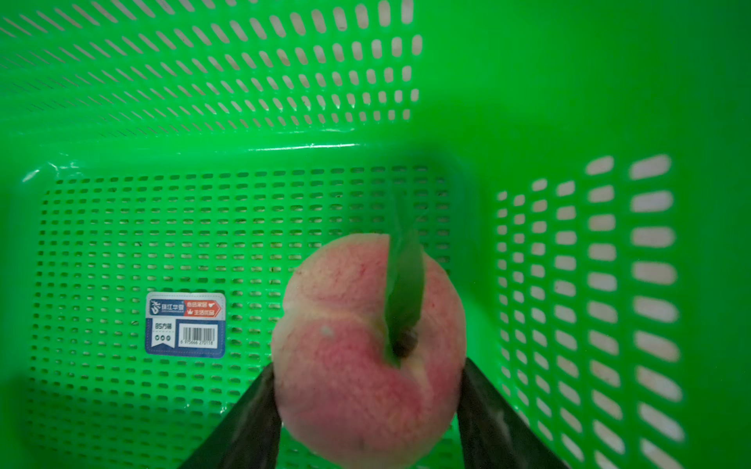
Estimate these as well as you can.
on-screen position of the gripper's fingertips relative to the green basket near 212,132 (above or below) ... Below.
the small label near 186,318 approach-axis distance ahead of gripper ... 57 millimetres.
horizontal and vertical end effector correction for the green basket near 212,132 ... Left by 91 millimetres / up by 65 millimetres.
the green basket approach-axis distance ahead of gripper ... 96 millimetres.
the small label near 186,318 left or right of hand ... Left.
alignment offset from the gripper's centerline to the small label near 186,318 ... Left by 112 millimetres / down by 31 millimetres.
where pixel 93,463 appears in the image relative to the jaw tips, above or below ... Below.
